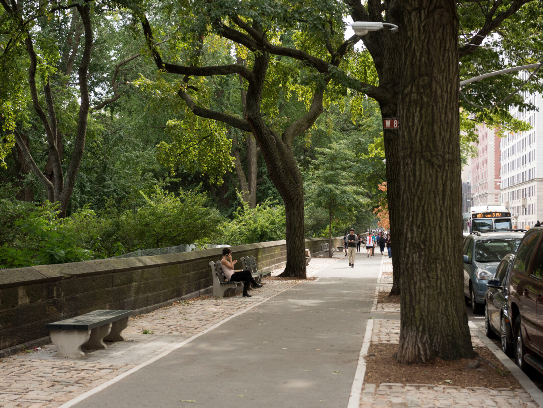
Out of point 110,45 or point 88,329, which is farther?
point 110,45

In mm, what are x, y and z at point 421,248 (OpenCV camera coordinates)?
(1828, 544, 7199)

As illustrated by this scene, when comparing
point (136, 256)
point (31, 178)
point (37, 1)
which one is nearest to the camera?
point (136, 256)

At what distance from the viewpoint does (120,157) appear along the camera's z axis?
3173cm

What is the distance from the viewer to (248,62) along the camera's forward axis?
22.6 meters

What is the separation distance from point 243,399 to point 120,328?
3606 millimetres

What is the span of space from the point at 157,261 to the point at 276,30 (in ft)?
27.7

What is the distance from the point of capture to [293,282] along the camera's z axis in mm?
19453

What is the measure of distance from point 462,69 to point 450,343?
15941 millimetres

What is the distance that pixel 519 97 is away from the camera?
2233cm

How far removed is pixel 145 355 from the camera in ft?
25.6

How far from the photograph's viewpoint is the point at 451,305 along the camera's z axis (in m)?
7.16

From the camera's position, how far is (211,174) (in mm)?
23938

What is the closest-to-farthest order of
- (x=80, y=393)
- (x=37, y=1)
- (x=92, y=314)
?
1. (x=80, y=393)
2. (x=92, y=314)
3. (x=37, y=1)

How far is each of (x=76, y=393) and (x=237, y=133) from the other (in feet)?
114

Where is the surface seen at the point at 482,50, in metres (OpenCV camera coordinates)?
(7.10, -5.15, 19.88)

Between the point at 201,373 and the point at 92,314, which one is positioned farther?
the point at 92,314

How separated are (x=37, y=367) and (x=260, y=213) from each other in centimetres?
2251

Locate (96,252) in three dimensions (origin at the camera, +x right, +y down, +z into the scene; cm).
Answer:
(-405, 113, 1369)

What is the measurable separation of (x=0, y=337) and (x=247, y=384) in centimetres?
334

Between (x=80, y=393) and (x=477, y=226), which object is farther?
(x=477, y=226)

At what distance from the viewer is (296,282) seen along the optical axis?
19500 mm

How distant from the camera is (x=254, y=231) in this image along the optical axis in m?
28.8
